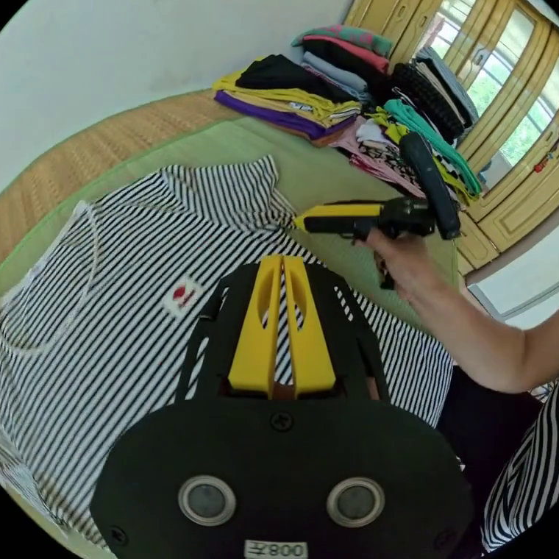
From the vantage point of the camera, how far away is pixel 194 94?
0.622m

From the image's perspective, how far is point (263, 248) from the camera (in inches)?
15.18

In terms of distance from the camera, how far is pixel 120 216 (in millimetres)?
329

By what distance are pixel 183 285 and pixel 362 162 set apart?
0.695m

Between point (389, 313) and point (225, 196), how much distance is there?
43.0 centimetres

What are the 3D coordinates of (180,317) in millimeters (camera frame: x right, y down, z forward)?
(-155, 61, 300)

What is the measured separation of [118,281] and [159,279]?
76mm

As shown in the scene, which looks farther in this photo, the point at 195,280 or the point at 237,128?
the point at 237,128

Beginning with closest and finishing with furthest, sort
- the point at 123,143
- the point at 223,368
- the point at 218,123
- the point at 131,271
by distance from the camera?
the point at 223,368, the point at 131,271, the point at 123,143, the point at 218,123

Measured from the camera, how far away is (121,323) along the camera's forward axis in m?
0.267

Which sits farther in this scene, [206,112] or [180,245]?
[206,112]

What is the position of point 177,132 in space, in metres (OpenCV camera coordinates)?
(-0.317, -0.444, 0.486)

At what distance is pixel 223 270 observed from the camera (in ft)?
1.148

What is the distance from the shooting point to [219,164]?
46.5cm

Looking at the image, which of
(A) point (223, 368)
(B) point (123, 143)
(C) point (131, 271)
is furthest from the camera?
(B) point (123, 143)

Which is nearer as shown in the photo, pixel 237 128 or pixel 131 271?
pixel 131 271

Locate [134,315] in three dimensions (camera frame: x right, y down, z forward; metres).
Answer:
(-0.228, 0.061, 0.278)

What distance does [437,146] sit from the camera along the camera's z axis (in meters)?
0.478

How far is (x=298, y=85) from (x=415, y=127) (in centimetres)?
41.0

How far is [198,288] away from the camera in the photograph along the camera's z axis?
1.071ft

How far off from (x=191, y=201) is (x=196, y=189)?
41 mm

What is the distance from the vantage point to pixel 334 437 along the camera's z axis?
4.6cm
